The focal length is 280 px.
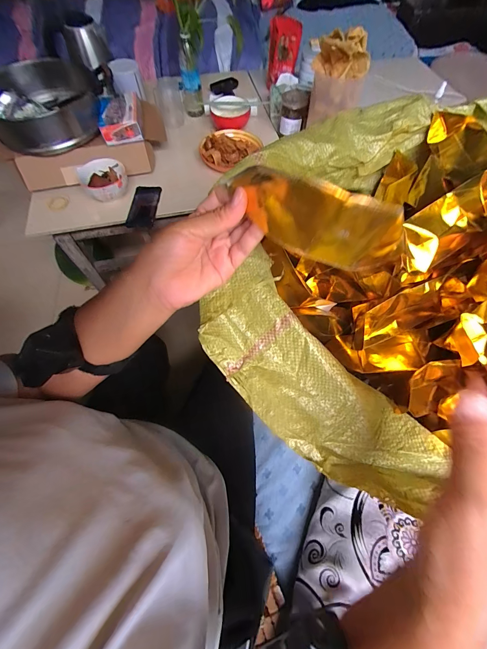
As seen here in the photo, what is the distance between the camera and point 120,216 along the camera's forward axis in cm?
79.7

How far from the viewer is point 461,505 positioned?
0.507 ft

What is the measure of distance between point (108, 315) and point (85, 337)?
0.039m

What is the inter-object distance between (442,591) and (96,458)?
264mm

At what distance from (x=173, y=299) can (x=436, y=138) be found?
475mm

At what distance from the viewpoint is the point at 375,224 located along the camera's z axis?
20.7 cm

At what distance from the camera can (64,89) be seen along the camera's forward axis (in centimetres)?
88.0

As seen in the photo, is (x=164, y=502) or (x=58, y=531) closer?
(x=58, y=531)

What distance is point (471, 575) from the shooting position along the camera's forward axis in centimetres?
14.8

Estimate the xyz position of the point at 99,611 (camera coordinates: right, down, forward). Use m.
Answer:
(-0.080, 0.160, 0.158)

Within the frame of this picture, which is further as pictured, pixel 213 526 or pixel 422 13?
pixel 422 13

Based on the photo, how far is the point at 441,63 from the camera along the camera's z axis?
1860 millimetres

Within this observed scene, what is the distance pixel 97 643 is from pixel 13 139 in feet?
3.448

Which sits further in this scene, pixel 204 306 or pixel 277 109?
pixel 277 109

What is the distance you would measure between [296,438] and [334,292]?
24.2cm

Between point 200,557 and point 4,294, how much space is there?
1.788 meters

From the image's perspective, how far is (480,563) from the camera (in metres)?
0.146

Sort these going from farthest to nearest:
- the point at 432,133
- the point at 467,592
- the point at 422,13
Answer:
1. the point at 422,13
2. the point at 432,133
3. the point at 467,592

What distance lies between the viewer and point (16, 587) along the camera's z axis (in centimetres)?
13.9

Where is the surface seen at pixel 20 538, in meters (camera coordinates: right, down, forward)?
(-0.122, 0.117, 0.155)

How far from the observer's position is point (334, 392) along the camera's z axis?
0.287m

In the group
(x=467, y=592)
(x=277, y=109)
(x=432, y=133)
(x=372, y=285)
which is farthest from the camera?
(x=277, y=109)

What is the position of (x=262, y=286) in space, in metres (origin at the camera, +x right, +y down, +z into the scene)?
(0.020, -0.040, 0.299)
